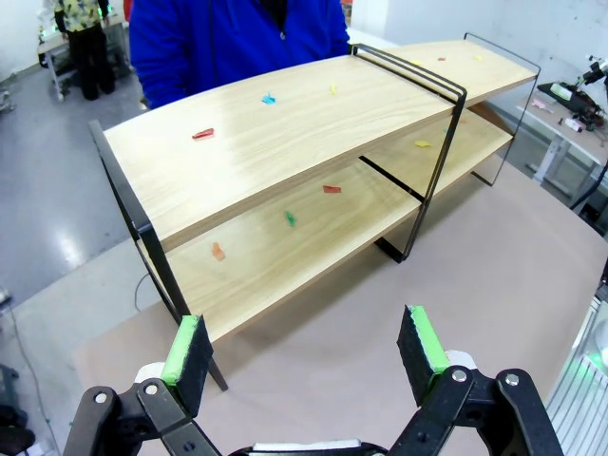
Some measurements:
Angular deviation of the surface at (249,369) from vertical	90 deg
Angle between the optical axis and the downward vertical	42 deg
